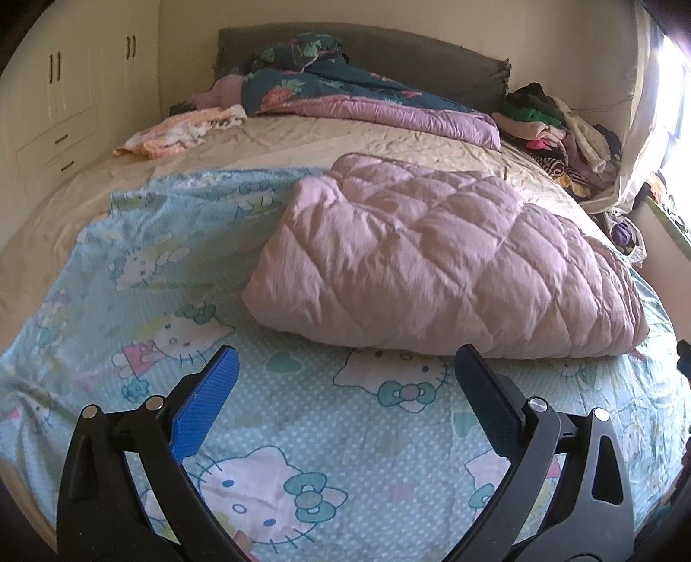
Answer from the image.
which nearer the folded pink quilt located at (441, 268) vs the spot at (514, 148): The folded pink quilt located at (441, 268).
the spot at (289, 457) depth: 0.154 metres.
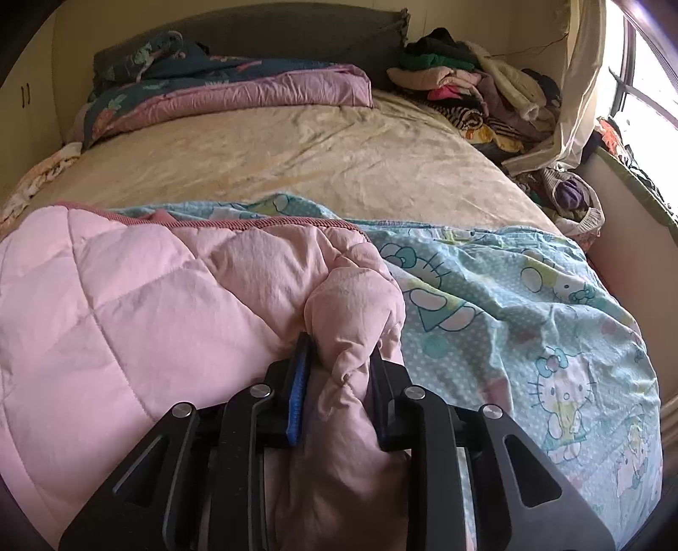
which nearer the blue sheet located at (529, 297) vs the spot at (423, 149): The blue sheet located at (529, 297).
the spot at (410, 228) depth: 0.250 metres.
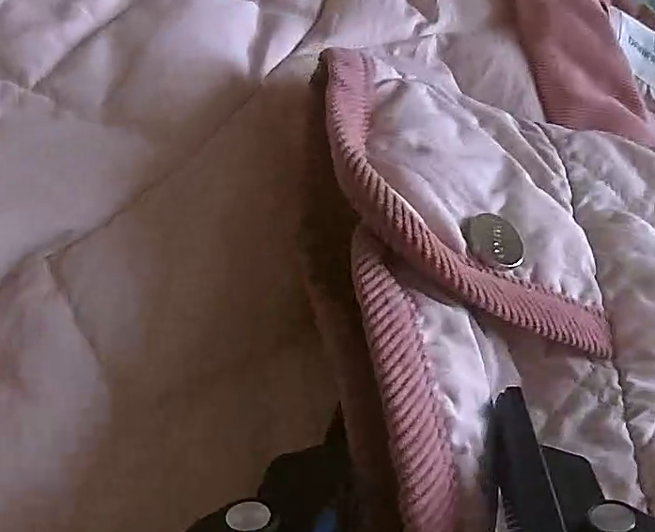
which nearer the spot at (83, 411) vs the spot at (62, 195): The spot at (83, 411).
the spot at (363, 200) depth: 0.115 metres.
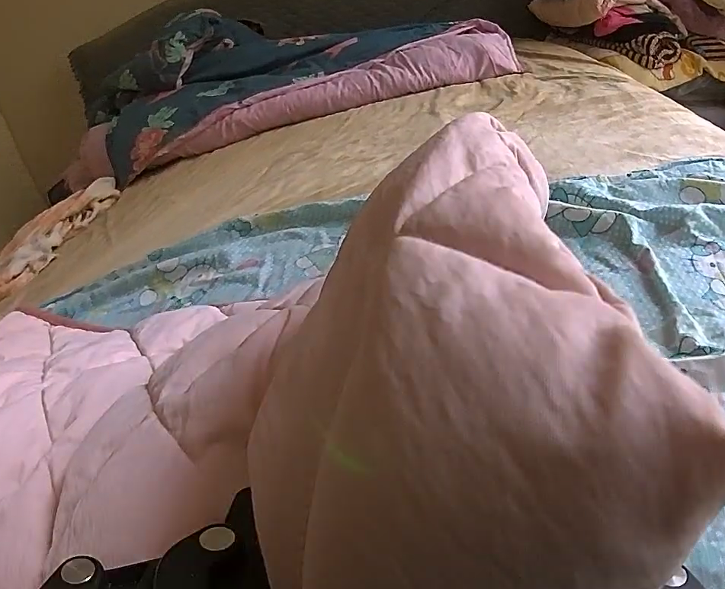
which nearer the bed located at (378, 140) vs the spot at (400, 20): The bed located at (378, 140).
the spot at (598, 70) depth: 0.916 metres.
